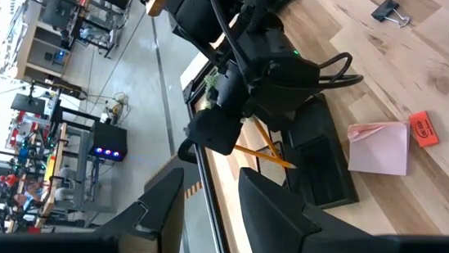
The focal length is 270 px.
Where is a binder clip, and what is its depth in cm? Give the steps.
Pixel: (389, 6)
Edges: (380, 5), (402, 26)
Size in pixels = √((402 - 380)² + (26 - 5)²) = 30 px
Actual size ≈ 5.2 cm
Depth = focal length · actual size / size in pixels = 270 · 5.2 / 30 = 46.8 cm
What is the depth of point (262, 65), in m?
0.24
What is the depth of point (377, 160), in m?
0.39
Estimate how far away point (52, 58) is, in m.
5.36
